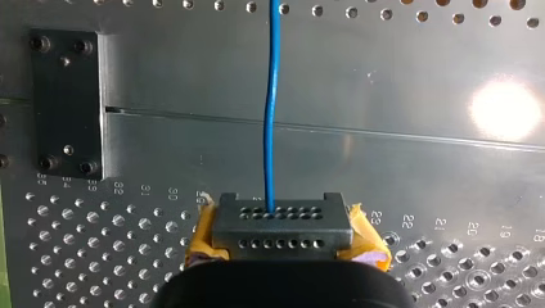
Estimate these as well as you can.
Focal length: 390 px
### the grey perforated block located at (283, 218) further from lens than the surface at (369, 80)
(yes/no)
no

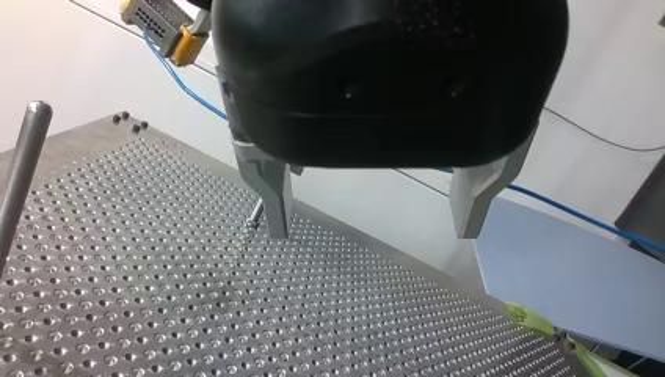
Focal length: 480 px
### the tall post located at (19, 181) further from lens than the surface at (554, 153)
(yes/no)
no

